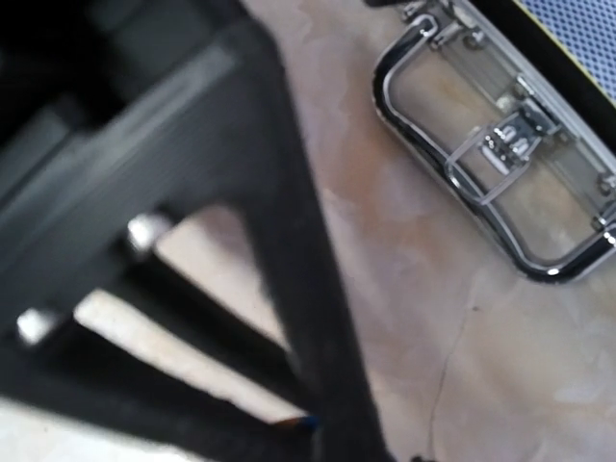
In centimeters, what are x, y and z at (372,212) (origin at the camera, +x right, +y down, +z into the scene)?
(2.5, -0.7, 17.3)

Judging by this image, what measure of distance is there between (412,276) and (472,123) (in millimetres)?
63

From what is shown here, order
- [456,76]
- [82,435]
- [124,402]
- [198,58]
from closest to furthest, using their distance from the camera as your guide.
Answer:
[198,58], [124,402], [82,435], [456,76]

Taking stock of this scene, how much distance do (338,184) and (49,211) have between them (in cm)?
12.5

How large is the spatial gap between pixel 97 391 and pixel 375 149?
13.2 centimetres

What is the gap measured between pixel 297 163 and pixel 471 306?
0.399 feet

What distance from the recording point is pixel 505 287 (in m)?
0.168

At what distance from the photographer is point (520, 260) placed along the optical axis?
0.524 feet

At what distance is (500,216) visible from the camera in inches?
6.41

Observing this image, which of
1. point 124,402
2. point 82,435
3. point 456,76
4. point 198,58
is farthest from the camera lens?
point 456,76

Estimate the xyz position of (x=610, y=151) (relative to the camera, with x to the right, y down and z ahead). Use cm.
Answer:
(10.0, -2.6, 14.2)

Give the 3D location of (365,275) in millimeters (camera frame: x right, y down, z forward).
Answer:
(21, 15, 169)

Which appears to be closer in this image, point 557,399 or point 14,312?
point 14,312

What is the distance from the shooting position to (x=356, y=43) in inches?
7.26

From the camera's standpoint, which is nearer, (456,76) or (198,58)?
(198,58)

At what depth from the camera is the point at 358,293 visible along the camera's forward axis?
168 mm

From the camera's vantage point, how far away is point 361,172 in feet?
0.575

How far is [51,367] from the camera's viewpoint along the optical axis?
0.069 metres

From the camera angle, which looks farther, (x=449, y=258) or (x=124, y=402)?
(x=449, y=258)

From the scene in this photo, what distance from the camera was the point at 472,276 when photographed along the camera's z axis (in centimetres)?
16.9

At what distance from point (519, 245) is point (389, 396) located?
2.69 inches

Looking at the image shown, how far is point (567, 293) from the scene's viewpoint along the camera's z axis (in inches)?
6.59
